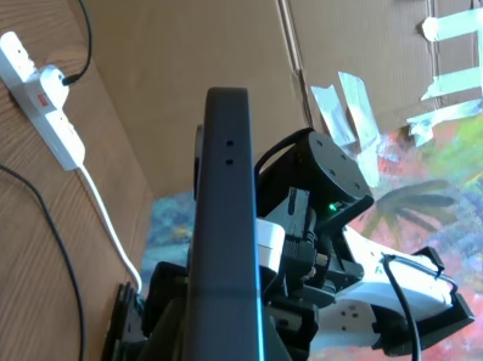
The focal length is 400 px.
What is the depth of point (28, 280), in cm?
43.8
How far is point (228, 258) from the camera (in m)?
0.073
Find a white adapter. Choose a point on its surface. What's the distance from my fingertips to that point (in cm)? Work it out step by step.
Where the fingertips would meet: at (195, 318), depth ≈ 9.5 cm
White adapter: at (40, 91), depth ≈ 50.6 cm
Ahead = object depth − fingertip depth = 50.6 − 9.5 = 41.1 cm
Right of the fingertips ≈ -20.3 cm
Down from the fingertips ≈ -14.6 cm
Total distance = √(ahead² + right² + down²) = √(41.1² + (-20.3)² + (-14.6)²) = 48.1 cm
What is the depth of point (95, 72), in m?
0.893
